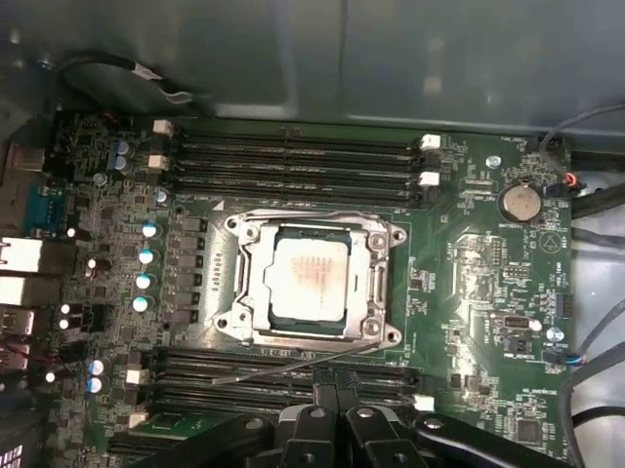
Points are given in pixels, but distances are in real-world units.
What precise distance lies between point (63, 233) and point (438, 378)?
0.231m

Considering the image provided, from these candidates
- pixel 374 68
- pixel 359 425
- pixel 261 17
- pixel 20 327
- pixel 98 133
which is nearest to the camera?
pixel 359 425

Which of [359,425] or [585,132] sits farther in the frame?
[585,132]

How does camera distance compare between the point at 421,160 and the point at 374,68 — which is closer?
the point at 374,68

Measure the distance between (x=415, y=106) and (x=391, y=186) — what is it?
0.146 ft

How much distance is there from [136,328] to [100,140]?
0.116 m

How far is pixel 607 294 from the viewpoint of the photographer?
0.742ft

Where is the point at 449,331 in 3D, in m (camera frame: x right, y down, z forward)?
(0.077, 0.051, 0.213)

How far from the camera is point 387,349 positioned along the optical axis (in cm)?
21.4

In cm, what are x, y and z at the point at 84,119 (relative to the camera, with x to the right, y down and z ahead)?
(-14.0, -7.5, 23.7)

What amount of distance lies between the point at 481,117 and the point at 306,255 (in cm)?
12.3

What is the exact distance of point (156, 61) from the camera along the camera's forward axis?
0.184m

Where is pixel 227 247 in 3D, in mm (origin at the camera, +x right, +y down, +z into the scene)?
(-48, 4, 223)

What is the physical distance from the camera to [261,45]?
6.43 inches

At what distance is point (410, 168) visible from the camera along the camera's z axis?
8.62 inches

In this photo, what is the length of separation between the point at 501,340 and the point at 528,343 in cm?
1.5

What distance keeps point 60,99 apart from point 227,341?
0.523ft

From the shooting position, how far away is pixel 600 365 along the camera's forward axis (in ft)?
0.573

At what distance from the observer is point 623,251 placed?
0.229 metres

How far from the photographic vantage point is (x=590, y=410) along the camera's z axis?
211 millimetres

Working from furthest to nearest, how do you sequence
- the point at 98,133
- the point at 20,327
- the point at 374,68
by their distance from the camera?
the point at 98,133 > the point at 20,327 > the point at 374,68

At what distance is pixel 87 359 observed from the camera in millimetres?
218

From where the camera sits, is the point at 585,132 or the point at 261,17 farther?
the point at 585,132
